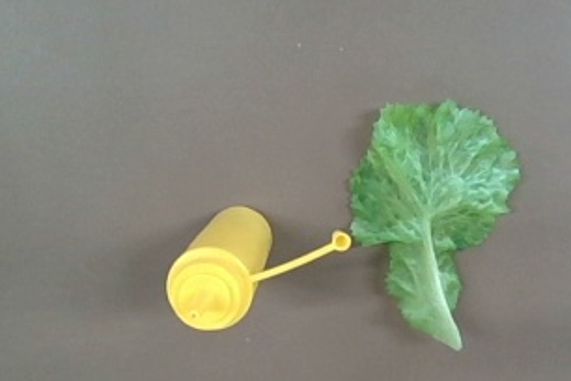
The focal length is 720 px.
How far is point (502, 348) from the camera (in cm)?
55.3
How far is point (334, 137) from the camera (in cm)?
51.0
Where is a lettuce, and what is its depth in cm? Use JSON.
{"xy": [437, 176], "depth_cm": 49.9}
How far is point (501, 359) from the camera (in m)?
0.555
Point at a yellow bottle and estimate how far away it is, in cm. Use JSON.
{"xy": [213, 279], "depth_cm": 38.1}
